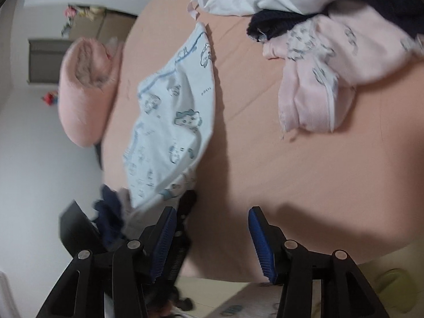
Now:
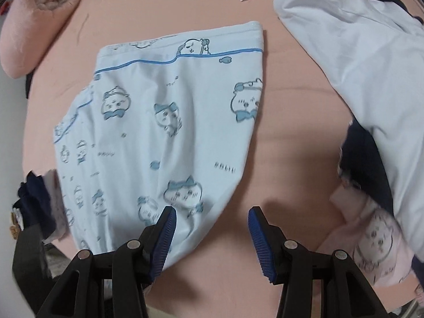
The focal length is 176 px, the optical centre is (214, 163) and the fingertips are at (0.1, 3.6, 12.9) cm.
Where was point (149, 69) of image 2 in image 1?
[164, 78]
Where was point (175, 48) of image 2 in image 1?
[173, 61]
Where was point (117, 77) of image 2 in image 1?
[150, 92]
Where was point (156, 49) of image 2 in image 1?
[165, 68]
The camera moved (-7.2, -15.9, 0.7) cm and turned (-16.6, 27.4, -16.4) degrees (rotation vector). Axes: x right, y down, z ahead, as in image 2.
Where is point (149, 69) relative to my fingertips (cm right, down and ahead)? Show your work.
Same point in image 1: (164, 78)
Lens distortion: too large to triangulate
Estimated depth ≈ 16.4 cm
Right of the camera ≈ -7.2 cm
Down from the camera ≈ -10.3 cm
Offset = (right, down, depth) - fingertips = (-7.2, -10.3, 16.4) - (0.1, 3.6, 12.9) = (-7.3, -13.9, 3.5) cm
Between the fingers? no
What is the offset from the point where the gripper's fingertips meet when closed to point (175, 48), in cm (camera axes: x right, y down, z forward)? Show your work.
Same point in image 1: (173, 61)
Lens distortion: too large to triangulate
Estimated depth ≈ 15.9 cm
Right of the camera ≈ -4.3 cm
Down from the camera ≈ -12.5 cm
Offset = (right, down, depth) - fingertips = (-4.3, -12.5, 15.9) - (0.1, 3.6, 12.9) = (-4.4, -16.1, 3.0) cm
Between the fingers? no
